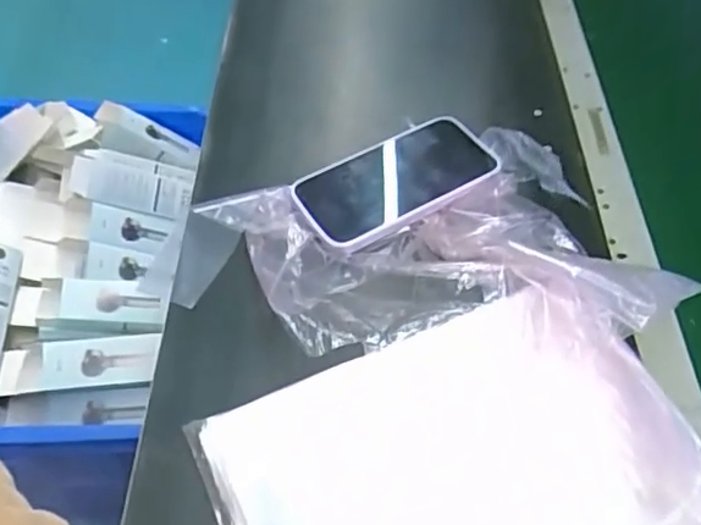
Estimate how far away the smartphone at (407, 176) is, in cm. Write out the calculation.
Edge pixels: (310, 225), (480, 140)
Real span parallel to the image plane ≈ 14.1 cm
Span in the image = √((480 - 310)² + (225 - 140)²) = 190 px
Focal length ≈ 700 px
Distance = focal length · real span / span in the image = 700 · 14.1 / 190 = 51.9 cm
